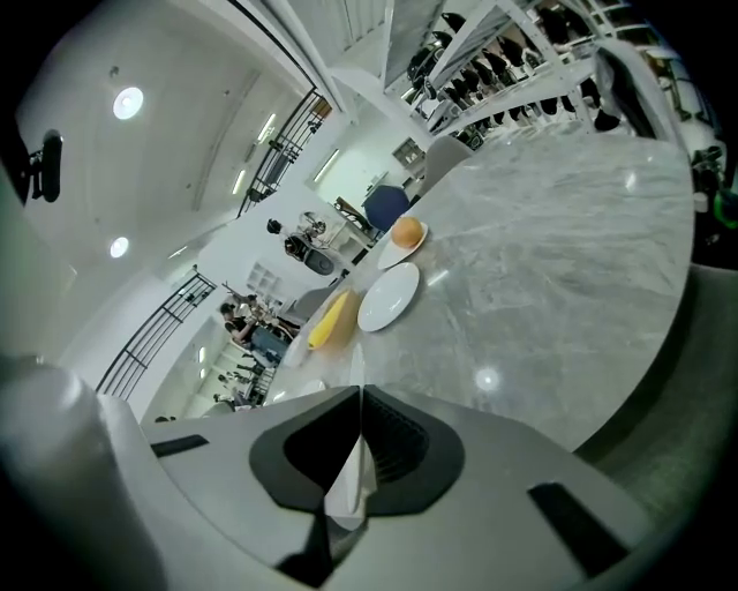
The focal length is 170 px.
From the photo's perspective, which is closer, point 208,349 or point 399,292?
point 399,292

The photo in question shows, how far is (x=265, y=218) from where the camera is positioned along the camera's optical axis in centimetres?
308.6

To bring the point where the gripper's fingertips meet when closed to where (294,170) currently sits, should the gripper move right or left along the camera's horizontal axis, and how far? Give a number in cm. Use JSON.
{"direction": "left", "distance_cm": 174.6}

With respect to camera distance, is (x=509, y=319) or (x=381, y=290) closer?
(x=509, y=319)

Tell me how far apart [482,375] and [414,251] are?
0.29 m

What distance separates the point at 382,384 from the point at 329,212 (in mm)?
3450

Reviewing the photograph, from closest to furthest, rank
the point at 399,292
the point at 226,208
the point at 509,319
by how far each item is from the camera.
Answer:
1. the point at 509,319
2. the point at 399,292
3. the point at 226,208

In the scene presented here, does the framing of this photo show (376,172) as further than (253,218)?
Yes

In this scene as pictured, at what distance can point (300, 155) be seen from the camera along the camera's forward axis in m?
3.40

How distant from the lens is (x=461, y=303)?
191 millimetres

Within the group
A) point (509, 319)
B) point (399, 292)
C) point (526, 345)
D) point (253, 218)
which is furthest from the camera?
point (253, 218)

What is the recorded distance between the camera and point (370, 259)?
22.54 inches

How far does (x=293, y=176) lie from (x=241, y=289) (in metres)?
3.10

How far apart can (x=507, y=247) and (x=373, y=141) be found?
5167 mm

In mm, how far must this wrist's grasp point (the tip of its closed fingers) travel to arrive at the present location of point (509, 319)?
146

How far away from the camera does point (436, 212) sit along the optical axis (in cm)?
38.9

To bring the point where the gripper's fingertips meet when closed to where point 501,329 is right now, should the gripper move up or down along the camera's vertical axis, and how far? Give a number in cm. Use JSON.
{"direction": "up", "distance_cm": 2.7}

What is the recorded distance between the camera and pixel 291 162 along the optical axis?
355.0 cm

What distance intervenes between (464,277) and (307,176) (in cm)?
490.5

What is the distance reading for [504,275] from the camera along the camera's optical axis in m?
0.16

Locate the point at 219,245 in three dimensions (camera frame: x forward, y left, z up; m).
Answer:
(3.280, 3.409, 1.306)

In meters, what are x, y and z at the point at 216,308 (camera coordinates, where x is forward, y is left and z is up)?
(3.746, 3.903, -0.200)

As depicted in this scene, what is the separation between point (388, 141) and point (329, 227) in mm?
2940

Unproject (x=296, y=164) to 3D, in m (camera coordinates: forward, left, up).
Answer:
(3.492, 1.689, 3.366)

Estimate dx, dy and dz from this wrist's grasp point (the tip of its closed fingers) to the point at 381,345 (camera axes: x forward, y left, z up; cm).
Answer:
(15.7, -3.1, -1.6)

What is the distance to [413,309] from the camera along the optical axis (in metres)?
0.26

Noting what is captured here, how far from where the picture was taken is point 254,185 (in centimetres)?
379.3
